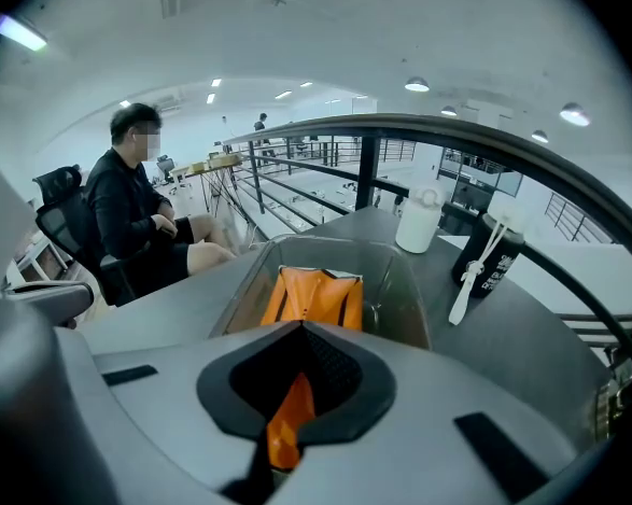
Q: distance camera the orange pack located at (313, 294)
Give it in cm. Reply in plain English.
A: From where the picture was taken, the orange pack located at (313, 294) is about 13.2 centimeters away.
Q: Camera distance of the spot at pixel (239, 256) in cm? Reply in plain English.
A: The range from the camera to the spot at pixel (239, 256) is 28.5 centimeters.
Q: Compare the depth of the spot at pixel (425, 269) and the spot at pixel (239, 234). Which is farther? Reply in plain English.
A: Of the spot at pixel (425, 269) and the spot at pixel (239, 234), the more distant from the viewpoint is the spot at pixel (239, 234).
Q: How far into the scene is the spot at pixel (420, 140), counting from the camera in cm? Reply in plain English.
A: In this image, the depth of the spot at pixel (420, 140) is roughly 36.0 centimeters.
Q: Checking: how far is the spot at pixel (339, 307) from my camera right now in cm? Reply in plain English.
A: The spot at pixel (339, 307) has a depth from the camera of 13.1 centimeters.
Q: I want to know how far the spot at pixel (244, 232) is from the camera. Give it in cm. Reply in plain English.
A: The distance from the camera to the spot at pixel (244, 232) is 175.3 centimeters.
